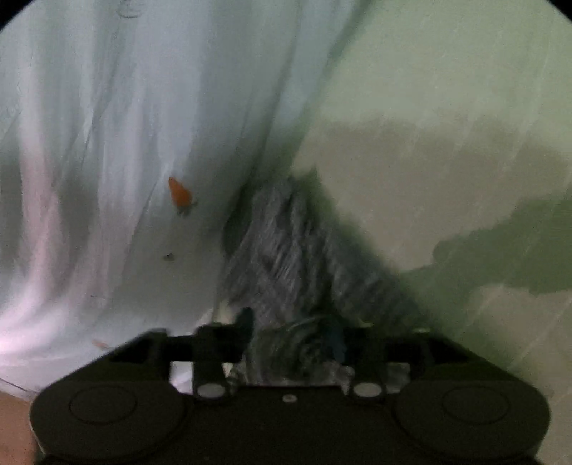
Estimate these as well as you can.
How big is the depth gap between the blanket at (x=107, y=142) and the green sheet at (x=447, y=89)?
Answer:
9.0 cm.
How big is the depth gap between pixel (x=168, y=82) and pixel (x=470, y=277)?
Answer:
9.6 cm.
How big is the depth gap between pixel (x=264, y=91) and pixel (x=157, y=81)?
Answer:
8.2 cm.
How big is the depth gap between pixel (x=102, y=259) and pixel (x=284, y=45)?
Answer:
8.4 cm.
